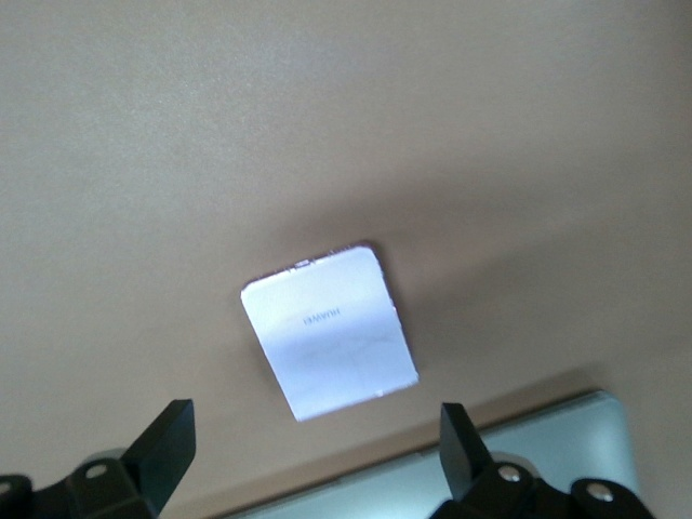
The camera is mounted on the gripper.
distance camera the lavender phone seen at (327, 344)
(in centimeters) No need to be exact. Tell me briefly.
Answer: Looks like 23 cm.
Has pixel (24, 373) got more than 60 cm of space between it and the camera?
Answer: no
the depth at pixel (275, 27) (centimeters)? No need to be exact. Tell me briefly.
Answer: 20 cm from the camera.
